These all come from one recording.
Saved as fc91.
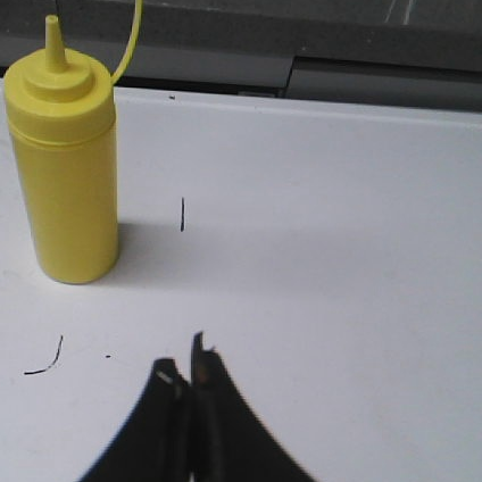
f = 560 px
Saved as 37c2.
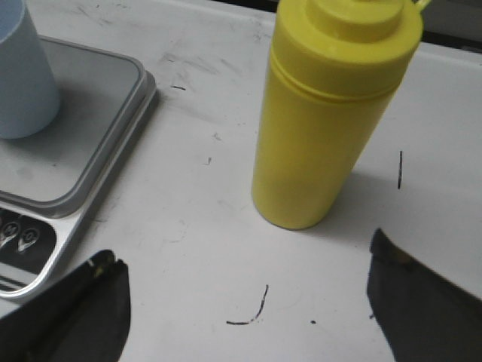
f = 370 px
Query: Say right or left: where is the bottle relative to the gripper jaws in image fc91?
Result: left
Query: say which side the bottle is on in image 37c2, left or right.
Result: right
